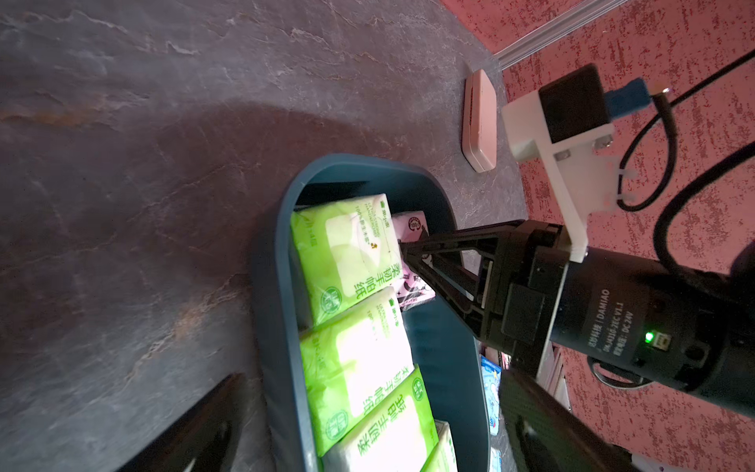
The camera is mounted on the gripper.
Query: Is the gripper going to be short of the green-and-white packet @ (344, 235) even after moving 9 centimeters in the direction it points?
[A] Yes [B] No
Result: B
Query: I want to point straight at the green-and-white packet @ (344, 235). In my camera view, up or down?
[A] up [B] down
Result: A
Query: Would the gripper have to move left or right to meet the green-and-white packet @ (344, 235)?
[A] left [B] right
Result: A
